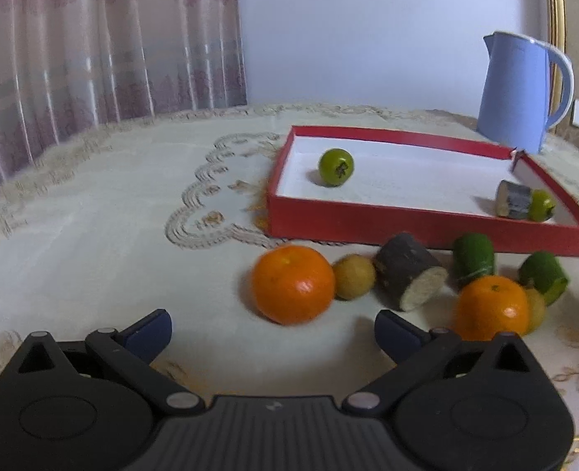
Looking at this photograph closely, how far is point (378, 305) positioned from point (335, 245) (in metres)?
0.062

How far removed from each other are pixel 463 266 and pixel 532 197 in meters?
0.159

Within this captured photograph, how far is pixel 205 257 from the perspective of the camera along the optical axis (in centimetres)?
20.8

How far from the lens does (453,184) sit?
0.302 meters

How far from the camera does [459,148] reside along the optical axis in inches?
13.44

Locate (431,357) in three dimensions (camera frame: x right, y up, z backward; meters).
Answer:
(0.041, -0.035, -0.077)

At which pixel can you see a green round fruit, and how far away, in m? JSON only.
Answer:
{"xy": [335, 166], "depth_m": 0.273}

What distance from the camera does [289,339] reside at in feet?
0.499

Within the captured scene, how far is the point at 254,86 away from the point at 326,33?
1.322 ft

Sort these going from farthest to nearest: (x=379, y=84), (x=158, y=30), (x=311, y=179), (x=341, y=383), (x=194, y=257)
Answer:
1. (x=379, y=84)
2. (x=158, y=30)
3. (x=311, y=179)
4. (x=194, y=257)
5. (x=341, y=383)

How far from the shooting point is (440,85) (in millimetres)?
971

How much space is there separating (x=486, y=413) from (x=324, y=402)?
37mm

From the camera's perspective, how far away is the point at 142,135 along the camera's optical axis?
0.472 metres

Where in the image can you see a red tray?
(406, 227)

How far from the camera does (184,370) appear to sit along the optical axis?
13.5 centimetres

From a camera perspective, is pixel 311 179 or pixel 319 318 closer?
pixel 319 318

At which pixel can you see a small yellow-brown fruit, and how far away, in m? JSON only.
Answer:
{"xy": [354, 275], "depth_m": 0.166}

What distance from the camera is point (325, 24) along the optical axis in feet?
3.242

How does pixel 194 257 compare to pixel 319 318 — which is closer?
pixel 319 318

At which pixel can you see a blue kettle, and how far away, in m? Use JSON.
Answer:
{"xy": [518, 95], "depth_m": 0.413}

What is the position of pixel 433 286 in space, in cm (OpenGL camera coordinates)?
(8.2, -2.8, -16.1)
